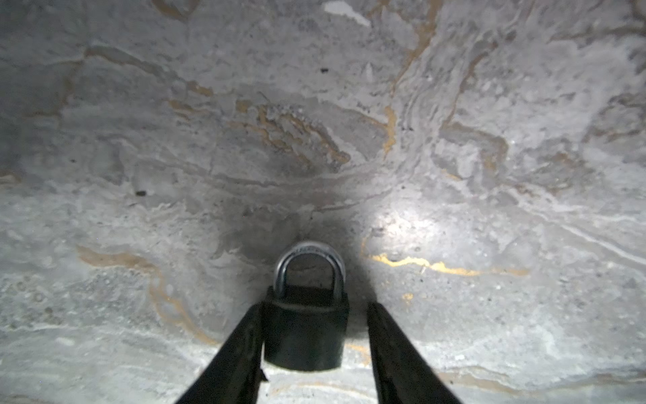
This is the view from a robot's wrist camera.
Tell me how far into the scene the dark padlock near <303, 332> sits, measured from the camera. Use m. Format: JSON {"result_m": 0.082}
What's the length of the vector from the dark padlock near <303, 332> to the point at <102, 64>? Use m. Format: JSON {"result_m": 0.107}
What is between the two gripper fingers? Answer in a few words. A padlock
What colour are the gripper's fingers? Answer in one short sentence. The gripper's fingers are black.
Does the point at <250, 230> appear closer to the camera than the point at <224, 368> in this picture? Format: JSON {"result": false}
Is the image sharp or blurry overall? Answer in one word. Blurry
